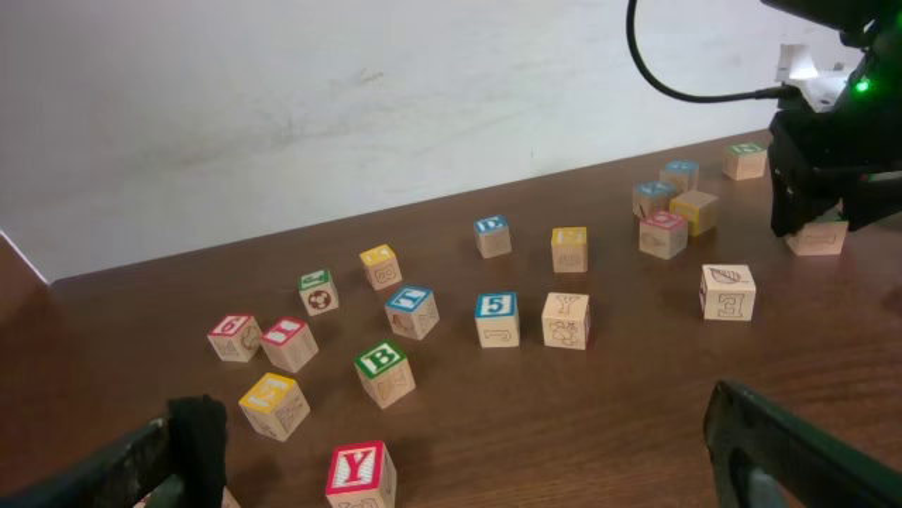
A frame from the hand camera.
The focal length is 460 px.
[request] If I want a cropped picture showing the plain block at x=727, y=289 without the blue-lettered cube at x=412, y=309, should I cut from the left or right side?
[reply] left
[request] Starting above the green block at x=384, y=357, does the gripper need to move left in the image to reach the plain block at x=727, y=289?
[reply] no
[request] Would telling the robot to swing its gripper leftward in the camera frame send it away from it or toward it, with respect to the green block at x=384, y=357?
[reply] toward it
